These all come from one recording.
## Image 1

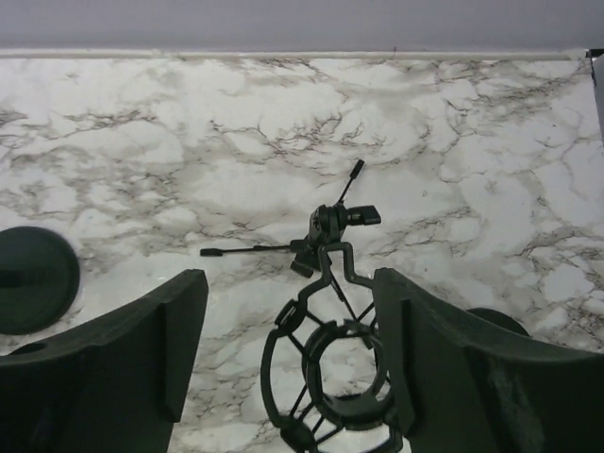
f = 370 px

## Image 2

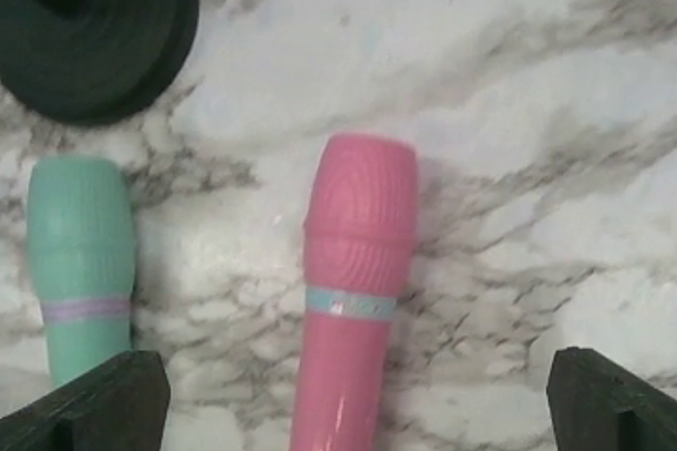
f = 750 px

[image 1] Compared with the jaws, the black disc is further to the left in the image.
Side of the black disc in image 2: left.
